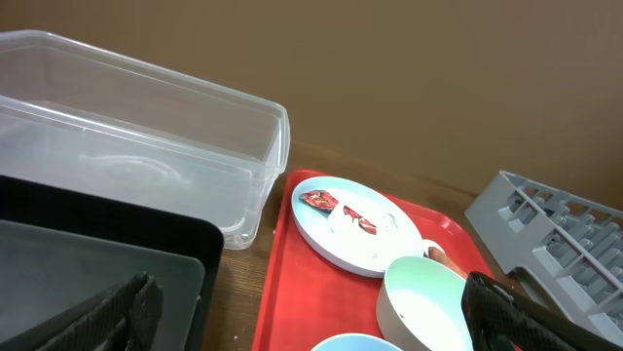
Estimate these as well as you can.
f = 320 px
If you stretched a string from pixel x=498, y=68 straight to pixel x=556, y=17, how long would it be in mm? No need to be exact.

Approx. 109 millimeters

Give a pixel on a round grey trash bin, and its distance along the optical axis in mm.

I can't find the round grey trash bin in this picture.

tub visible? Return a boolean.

True

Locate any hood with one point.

I don't see the hood anywhere in the frame.

